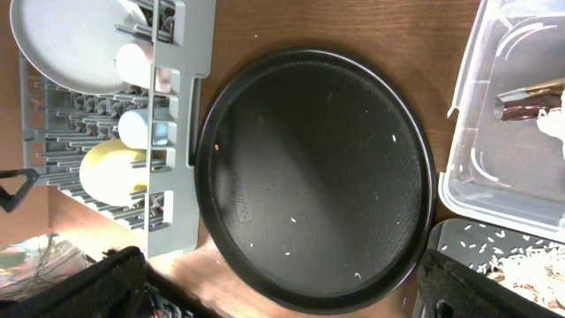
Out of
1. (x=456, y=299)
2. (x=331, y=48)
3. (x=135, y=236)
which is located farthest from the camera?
(x=135, y=236)

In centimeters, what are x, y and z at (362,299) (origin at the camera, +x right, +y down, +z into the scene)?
(10.4, 17.9, 36.0)

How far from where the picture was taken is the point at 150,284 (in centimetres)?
59.0

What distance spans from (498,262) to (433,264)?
0.926 ft

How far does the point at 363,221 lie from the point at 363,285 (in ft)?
0.278

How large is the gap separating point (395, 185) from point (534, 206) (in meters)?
0.126

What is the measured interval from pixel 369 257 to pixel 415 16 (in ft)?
0.947

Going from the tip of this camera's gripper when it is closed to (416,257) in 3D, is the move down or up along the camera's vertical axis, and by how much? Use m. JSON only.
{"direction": "down", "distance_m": 0.077}

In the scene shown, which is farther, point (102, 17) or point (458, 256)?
point (102, 17)

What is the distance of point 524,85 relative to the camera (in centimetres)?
26.9

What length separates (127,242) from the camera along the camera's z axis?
2.163 feet

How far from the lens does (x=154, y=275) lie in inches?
24.12

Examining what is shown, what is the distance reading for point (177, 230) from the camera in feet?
1.603

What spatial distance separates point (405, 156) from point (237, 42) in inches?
11.82

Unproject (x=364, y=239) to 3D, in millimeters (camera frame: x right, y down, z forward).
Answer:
(107, 104, 362)

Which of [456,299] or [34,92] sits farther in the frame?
[34,92]

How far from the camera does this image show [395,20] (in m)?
0.326

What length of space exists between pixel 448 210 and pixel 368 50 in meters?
0.205

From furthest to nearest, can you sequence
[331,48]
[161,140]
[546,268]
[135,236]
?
1. [135,236]
2. [161,140]
3. [331,48]
4. [546,268]

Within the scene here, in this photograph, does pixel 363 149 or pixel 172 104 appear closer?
pixel 363 149

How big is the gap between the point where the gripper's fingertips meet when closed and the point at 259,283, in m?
0.391

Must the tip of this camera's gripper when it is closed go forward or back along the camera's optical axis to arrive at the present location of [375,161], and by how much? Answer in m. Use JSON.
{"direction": "forward", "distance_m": 0.252}

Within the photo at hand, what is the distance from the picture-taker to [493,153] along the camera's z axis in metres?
0.286

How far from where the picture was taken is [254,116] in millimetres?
436

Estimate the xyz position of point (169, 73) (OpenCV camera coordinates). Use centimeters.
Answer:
(-16.8, -12.7, 43.1)

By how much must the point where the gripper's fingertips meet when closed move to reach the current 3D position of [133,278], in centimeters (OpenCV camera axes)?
(-4.5, 0.3, -0.6)

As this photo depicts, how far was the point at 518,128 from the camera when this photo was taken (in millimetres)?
274
